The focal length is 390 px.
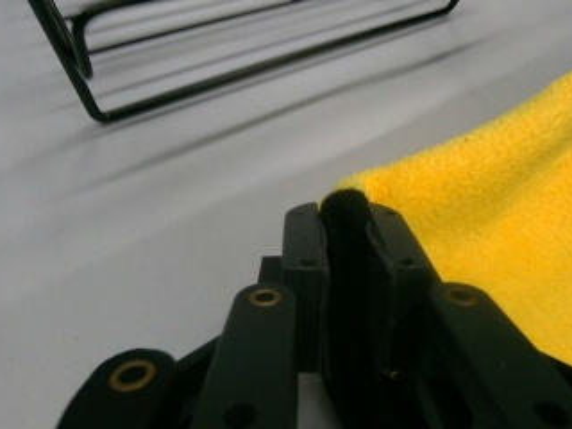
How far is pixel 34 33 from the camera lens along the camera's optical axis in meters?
0.172

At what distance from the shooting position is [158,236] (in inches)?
5.43

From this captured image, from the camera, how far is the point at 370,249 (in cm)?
8.3

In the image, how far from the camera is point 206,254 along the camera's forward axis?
137 millimetres

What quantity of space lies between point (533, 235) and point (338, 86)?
10.4 cm

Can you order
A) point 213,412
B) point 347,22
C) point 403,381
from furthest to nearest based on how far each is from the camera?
point 347,22 > point 403,381 > point 213,412

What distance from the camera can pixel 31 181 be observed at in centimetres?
14.1

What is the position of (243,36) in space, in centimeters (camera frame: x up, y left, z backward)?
(8.6, 2.0, -18.9)

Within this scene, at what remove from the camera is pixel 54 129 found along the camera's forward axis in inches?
5.99

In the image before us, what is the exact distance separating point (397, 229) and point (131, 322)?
0.089m

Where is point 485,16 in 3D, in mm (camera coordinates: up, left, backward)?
(117, -118, -224)

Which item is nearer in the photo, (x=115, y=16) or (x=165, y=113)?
(x=165, y=113)

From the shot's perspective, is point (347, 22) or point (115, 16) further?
point (347, 22)

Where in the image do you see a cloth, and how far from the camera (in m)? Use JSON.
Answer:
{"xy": [538, 233], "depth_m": 0.133}

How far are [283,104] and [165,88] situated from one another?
5.1cm

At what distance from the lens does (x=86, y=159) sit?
0.485ft

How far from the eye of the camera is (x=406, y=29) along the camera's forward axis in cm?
20.8

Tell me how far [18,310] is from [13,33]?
12.3cm
